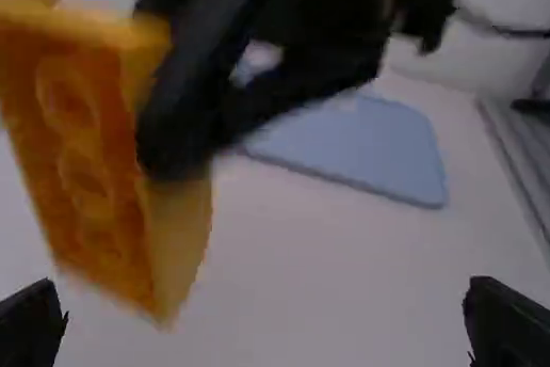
In the plane at right angles to the fingers, the tool must move to align with the orange-yellow block by 3.1 centimetres to the left and 5.5 centimetres up.
